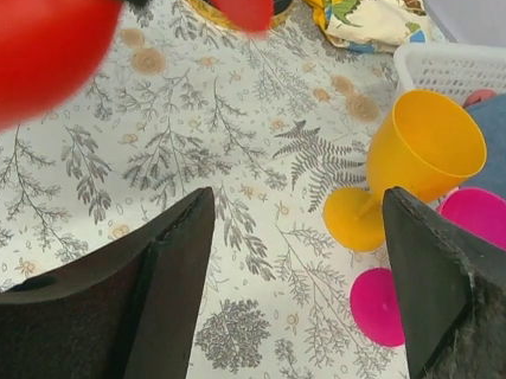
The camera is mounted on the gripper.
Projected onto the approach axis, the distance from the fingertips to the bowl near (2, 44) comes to 64 mm.
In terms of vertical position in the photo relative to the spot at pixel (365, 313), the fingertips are further up.
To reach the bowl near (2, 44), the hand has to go left.
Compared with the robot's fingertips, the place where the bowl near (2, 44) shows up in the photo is higher.
